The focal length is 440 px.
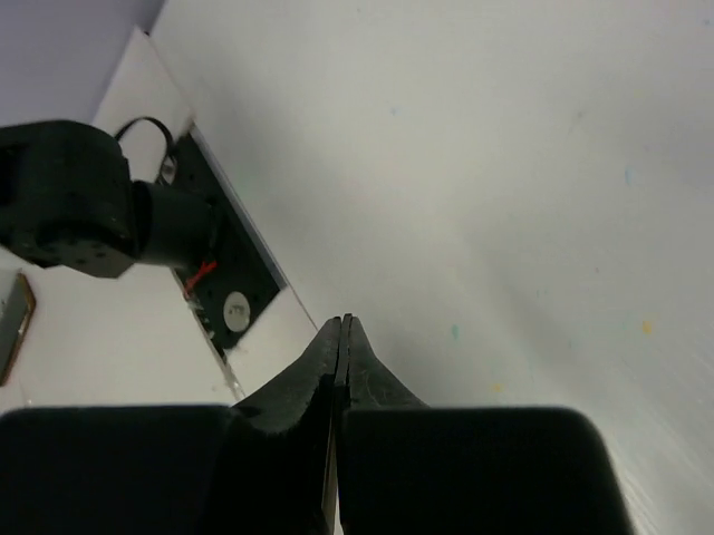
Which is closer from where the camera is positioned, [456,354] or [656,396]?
[656,396]

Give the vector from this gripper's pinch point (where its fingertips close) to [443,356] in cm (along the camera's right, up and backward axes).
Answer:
(5.0, -2.6, -8.5)

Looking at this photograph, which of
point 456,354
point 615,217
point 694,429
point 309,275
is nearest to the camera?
point 694,429

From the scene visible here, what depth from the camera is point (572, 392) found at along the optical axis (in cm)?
19.4

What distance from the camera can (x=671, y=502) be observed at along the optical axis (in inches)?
6.67

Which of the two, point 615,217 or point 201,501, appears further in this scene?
point 615,217

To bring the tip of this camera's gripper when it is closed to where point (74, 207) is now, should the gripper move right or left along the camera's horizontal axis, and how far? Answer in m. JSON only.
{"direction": "left", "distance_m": 0.159}

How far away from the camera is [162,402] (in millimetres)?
395

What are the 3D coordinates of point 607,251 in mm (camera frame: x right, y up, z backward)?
(108, 8, -191)

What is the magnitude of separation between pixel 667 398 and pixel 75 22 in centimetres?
60.4

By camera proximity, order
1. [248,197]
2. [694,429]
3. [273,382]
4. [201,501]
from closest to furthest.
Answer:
1. [201,501]
2. [273,382]
3. [694,429]
4. [248,197]

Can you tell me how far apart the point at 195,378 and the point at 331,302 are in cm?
16.0

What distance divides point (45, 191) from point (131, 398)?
0.255 m

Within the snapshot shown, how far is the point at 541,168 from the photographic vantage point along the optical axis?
0.212 metres

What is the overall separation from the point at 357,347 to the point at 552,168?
0.149 m

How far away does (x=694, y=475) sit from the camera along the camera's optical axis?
166 millimetres

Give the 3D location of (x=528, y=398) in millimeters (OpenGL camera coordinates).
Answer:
(79, -60, -205)

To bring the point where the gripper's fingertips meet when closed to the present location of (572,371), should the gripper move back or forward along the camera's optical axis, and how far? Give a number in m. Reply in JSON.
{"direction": "forward", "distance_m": 0.046}

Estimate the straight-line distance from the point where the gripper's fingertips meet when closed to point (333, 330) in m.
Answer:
0.021

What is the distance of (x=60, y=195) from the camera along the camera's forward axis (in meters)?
0.250

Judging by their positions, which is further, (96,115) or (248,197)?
(96,115)

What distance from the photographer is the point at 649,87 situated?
18.7 centimetres

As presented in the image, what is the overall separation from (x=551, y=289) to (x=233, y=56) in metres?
0.330

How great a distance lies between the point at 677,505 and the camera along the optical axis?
0.551ft

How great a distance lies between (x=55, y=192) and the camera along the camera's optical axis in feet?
0.818

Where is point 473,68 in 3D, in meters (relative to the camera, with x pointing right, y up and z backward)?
(0.062, 0.110, -0.239)

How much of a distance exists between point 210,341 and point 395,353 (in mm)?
178
